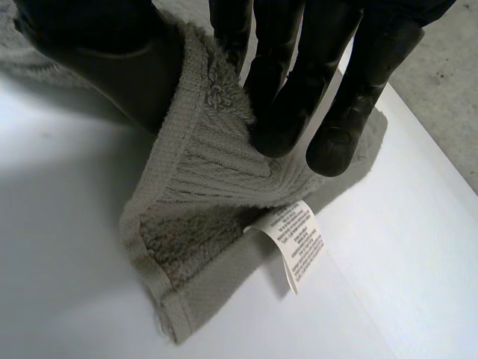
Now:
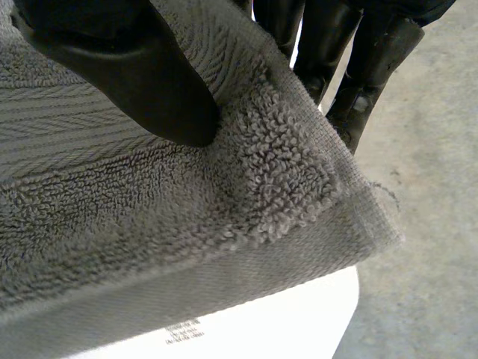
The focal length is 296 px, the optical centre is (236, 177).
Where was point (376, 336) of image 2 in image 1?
out of view
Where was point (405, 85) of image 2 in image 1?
out of view
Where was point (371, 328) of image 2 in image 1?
out of view
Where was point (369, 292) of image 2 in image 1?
out of view
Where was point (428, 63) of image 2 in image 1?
out of view
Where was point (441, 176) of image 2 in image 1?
out of view
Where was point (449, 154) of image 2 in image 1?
out of view
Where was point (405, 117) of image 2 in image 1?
out of view
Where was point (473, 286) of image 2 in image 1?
out of view
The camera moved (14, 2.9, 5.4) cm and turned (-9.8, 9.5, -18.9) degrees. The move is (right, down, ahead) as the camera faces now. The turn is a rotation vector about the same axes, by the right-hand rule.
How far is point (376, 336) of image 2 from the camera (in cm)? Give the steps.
In image 1: out of view, so can't triangulate
Estimated depth ≈ 60.2 cm
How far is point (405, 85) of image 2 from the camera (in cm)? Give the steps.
In image 1: out of view, so can't triangulate
Estimated depth ≈ 50.0 cm
